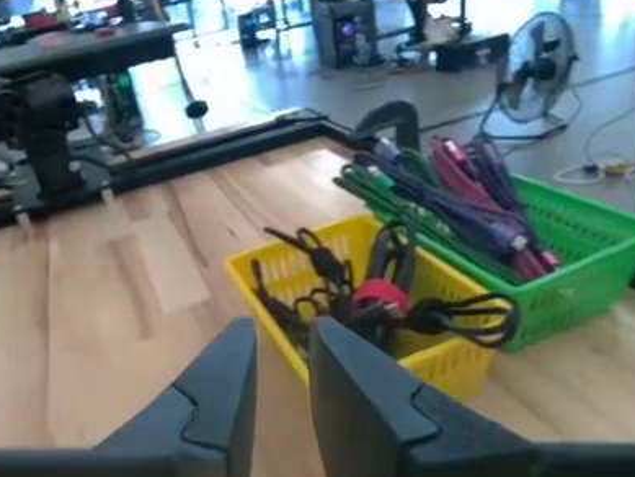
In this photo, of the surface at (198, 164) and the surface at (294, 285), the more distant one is the surface at (198, 164).
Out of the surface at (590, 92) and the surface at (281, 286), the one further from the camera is the surface at (590, 92).
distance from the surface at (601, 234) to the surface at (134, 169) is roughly 54 centimeters
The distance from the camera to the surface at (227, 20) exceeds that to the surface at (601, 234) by 415 centimeters.
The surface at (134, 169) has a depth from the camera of 69 centimeters.
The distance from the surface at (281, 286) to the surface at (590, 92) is 367 centimeters.
